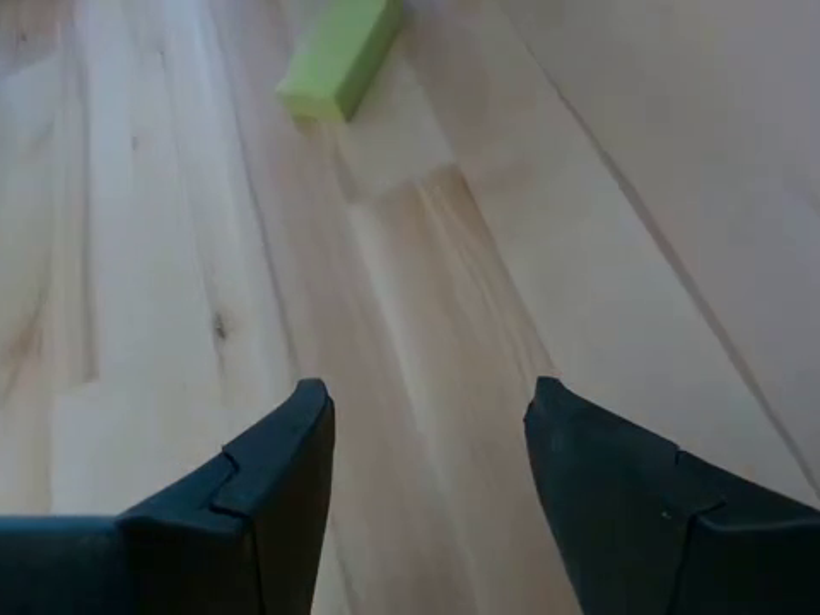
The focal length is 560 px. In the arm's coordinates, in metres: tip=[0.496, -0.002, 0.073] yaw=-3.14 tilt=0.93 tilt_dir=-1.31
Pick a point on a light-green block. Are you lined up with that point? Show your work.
Light-green block: at (335, 62)
Spot straight below the gripper: (481, 478)
Offset right in the image ≈ -0.040 m
Offset up in the image ≈ 0.169 m
Image right, in the arm's axes = (cos(yaw), sin(yaw)) = (cos(-3.14), sin(-3.14)) = (-1.000, -0.002)
Image up, in the arm's axes = (-sin(yaw), cos(yaw)) = (0.002, -1.000)
Move = offset right · image right + offset up · image up = -0.040 · (-1.000, -0.002) + 0.169 · (0.002, -1.000) = (0.040, -0.169) m
New position = tip + move = (0.496, -0.002) + (0.040, -0.169) = (0.536, -0.171) m
Length of the move = √(0.040² + (-0.169)²) = 0.174 m
Lined up (within 0.02 m)? 0.174 ≥ 0.02, so no
